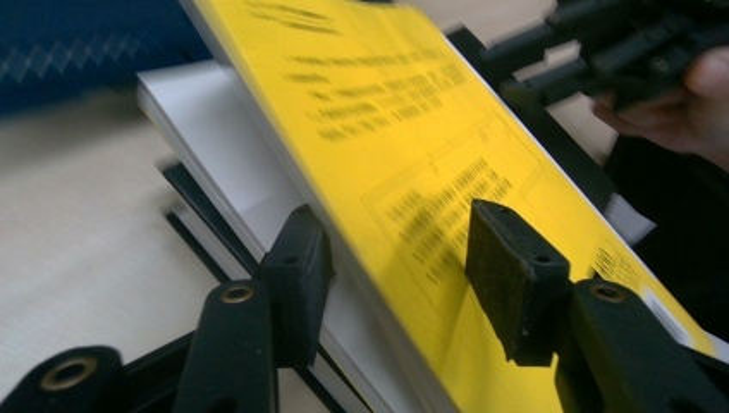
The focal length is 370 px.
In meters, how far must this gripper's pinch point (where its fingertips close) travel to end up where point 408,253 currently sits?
0.008

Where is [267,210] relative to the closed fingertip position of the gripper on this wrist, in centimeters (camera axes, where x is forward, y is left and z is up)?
(0.2, 4.0, 0.6)

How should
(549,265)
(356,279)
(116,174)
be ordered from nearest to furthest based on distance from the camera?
(549,265) < (356,279) < (116,174)

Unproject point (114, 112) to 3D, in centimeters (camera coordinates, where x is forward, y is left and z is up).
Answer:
(15.4, 10.5, 3.9)

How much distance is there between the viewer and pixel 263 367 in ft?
0.17

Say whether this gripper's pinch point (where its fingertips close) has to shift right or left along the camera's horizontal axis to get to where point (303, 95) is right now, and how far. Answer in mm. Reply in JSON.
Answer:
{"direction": "left", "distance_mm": 29}

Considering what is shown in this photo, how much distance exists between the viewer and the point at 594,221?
18.6 cm

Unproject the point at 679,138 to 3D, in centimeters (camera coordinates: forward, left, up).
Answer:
(22.7, -19.4, 4.2)

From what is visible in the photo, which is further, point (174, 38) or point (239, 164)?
point (174, 38)

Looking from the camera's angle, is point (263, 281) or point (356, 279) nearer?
point (263, 281)

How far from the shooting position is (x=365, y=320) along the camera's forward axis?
0.11 m

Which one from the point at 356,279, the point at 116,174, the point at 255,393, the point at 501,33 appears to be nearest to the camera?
the point at 255,393

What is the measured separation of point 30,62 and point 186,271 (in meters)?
0.09

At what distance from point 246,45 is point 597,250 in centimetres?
17.2

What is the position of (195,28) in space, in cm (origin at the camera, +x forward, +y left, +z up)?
(16.5, 7.6, 8.0)

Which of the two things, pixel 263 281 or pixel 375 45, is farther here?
pixel 375 45

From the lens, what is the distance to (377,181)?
4.65 inches

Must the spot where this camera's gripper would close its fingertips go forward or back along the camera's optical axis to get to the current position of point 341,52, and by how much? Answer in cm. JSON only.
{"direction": "forward", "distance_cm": 2.6}

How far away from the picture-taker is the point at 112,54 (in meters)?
0.15

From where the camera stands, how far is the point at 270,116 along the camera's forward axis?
0.355 ft

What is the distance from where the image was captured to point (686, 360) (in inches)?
2.03

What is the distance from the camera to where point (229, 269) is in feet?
0.45

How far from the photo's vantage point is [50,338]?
11.5cm

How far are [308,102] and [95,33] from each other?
0.292 feet

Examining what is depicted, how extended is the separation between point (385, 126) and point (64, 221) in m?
0.12

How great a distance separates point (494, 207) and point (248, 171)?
0.07m

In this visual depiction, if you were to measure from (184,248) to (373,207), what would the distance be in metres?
0.08
